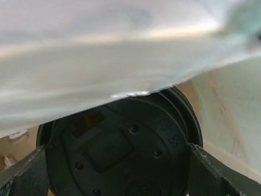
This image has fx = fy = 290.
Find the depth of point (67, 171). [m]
0.14 m
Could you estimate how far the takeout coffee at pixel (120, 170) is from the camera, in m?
0.14 m
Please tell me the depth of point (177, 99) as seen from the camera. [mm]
146 mm
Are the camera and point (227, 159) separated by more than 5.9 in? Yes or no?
yes
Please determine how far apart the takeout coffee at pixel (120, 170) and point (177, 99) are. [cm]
5 cm
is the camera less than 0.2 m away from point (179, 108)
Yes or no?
yes
